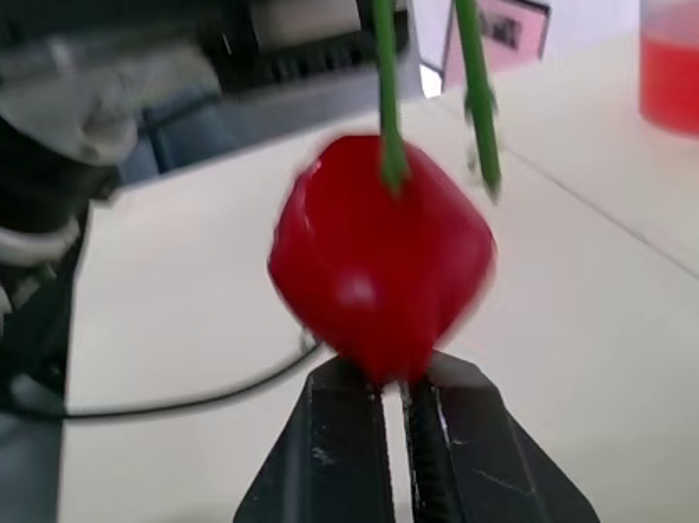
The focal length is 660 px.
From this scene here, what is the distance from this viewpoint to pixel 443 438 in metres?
0.070

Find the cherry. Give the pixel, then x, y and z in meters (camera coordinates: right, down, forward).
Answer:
(381, 255), at (0.004, -0.001, 0.083)

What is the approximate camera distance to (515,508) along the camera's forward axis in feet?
0.202

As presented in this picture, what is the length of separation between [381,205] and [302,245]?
0.011m

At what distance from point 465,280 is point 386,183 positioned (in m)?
0.016

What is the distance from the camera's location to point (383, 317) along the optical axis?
8.0cm

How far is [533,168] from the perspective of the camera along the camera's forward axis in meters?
0.552

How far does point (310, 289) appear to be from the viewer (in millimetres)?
84

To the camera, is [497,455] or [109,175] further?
[109,175]

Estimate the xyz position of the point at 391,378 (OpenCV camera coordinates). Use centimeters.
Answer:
(0.5, 1.4, 8.1)

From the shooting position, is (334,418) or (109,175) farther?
(109,175)

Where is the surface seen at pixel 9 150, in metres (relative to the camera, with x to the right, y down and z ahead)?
(-0.111, -0.036, 0.212)

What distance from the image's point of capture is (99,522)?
1.068 feet

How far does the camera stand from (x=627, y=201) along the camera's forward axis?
1.591 feet

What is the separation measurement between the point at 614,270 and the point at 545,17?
0.590 meters

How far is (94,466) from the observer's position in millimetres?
357

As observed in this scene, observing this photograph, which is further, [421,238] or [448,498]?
[421,238]

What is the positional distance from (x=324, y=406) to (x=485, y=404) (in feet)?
0.062
